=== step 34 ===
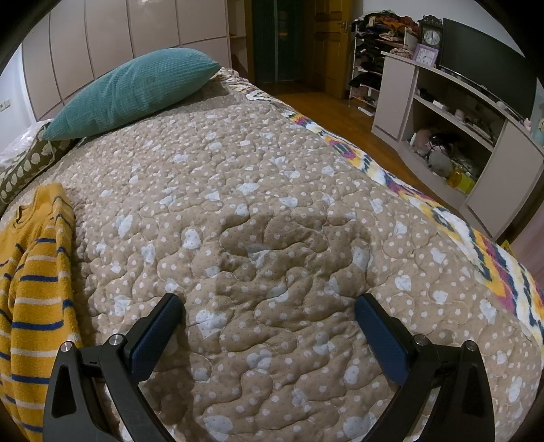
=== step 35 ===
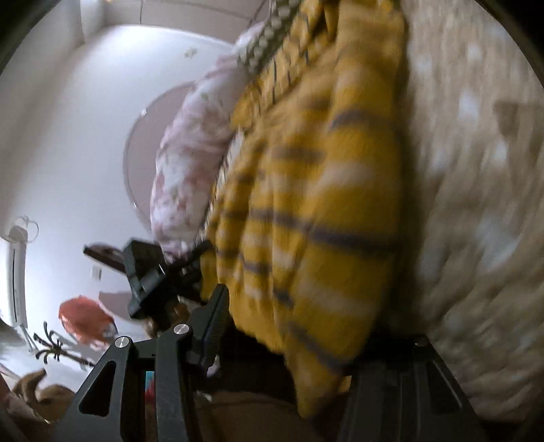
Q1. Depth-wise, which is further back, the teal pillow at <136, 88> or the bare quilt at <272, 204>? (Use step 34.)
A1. teal pillow

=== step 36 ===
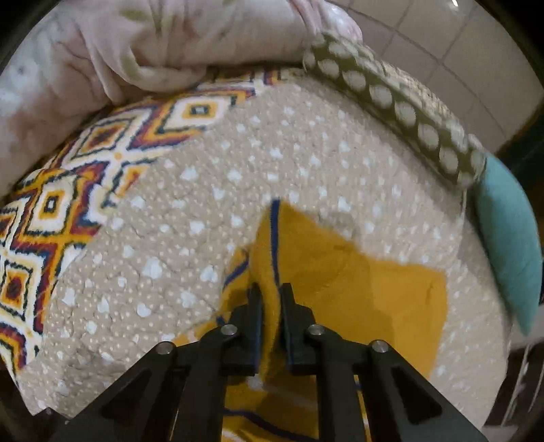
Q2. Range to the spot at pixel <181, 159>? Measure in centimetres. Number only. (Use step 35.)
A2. 63.9

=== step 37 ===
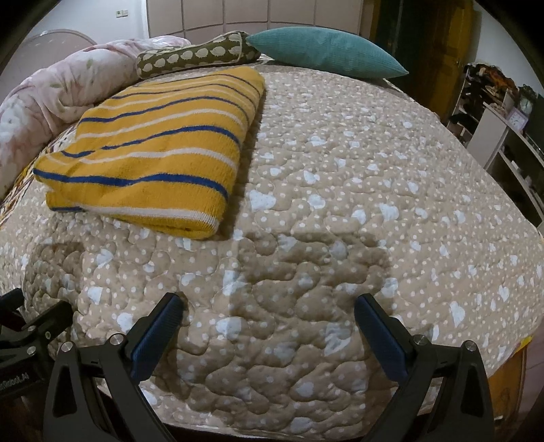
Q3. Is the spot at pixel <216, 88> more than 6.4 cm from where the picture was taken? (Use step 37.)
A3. yes

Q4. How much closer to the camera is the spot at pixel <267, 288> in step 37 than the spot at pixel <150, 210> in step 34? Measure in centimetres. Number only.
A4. 2.2

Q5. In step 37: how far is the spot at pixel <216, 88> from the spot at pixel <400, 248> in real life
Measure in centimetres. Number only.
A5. 20.0

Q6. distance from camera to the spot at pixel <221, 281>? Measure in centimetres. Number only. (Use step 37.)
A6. 11.0

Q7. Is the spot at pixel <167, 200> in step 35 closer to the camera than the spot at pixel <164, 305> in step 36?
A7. no

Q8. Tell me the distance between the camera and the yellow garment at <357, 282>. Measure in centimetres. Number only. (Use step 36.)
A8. 16.5

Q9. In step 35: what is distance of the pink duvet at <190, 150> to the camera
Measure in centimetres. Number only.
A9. 64.1

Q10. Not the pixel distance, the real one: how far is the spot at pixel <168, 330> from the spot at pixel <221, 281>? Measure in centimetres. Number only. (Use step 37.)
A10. 4.0

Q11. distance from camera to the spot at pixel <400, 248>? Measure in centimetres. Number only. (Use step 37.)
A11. 12.3

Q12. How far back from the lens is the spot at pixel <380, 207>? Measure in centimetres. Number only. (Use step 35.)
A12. 7.5

